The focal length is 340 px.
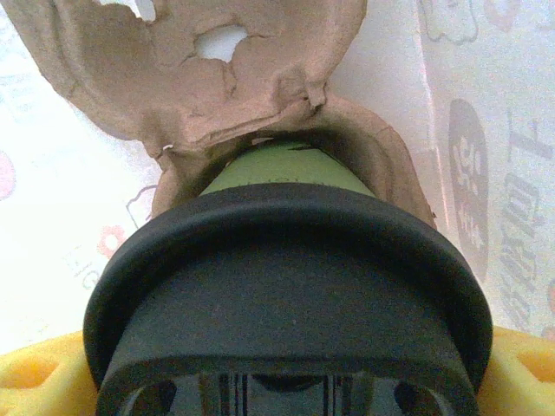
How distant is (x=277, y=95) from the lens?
0.12 metres

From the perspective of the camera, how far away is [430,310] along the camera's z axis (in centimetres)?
6.2

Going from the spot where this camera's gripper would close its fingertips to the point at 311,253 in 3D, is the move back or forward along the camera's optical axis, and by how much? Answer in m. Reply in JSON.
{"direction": "back", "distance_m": 0.033}

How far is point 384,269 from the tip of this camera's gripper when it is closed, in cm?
4.3

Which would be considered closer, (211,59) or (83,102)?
(83,102)

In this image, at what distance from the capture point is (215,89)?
138mm

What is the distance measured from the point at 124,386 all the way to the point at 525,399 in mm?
69

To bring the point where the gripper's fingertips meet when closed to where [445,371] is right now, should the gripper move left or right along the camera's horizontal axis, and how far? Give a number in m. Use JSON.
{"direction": "right", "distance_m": 0.024}

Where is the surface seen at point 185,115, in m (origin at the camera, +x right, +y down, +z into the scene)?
(-0.034, -0.035, 0.126)

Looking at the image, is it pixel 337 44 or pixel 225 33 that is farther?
pixel 225 33

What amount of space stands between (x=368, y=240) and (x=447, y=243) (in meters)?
0.01

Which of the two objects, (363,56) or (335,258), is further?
(363,56)

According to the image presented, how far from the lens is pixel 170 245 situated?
62mm

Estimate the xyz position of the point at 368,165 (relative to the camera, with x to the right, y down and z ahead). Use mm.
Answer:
(33, -17, 126)

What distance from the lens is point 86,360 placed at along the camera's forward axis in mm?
73

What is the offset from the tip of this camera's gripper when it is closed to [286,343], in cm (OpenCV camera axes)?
(-0.1, -1.5, -4.4)

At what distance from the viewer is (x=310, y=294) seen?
5.5 cm

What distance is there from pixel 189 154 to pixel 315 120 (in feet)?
0.16

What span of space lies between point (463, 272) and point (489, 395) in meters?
0.03

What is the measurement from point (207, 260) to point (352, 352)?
0.03m

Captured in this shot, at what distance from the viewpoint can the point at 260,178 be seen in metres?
0.08

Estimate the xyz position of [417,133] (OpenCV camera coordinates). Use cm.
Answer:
(6.3, -3.5, 15.4)

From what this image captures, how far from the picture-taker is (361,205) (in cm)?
6.0

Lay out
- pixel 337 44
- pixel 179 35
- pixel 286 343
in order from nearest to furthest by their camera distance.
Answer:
1. pixel 286 343
2. pixel 337 44
3. pixel 179 35

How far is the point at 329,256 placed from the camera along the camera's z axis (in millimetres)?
60

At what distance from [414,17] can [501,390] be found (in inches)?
5.17

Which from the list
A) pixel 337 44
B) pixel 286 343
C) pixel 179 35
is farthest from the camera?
pixel 179 35
